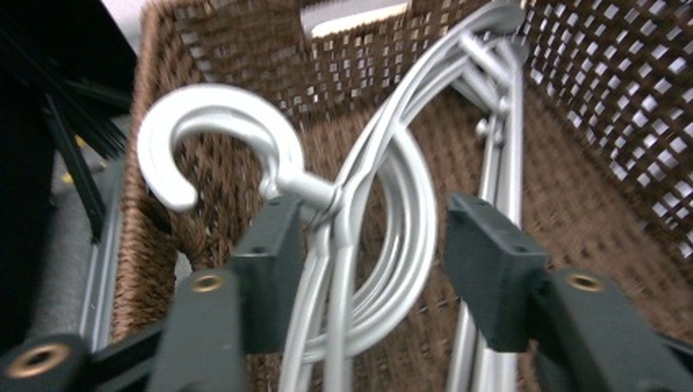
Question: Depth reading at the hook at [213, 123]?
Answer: 0.158 m.

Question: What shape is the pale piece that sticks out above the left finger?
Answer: It is curved like a hook.

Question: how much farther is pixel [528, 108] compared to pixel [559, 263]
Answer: 0.063 m.

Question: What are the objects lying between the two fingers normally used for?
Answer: Hanging up clothes

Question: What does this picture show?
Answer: A dark gripper is reaching toward white hangers lying in a brown woven basket.

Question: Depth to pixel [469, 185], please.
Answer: 0.249 m.

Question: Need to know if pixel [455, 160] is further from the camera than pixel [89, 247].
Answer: No.

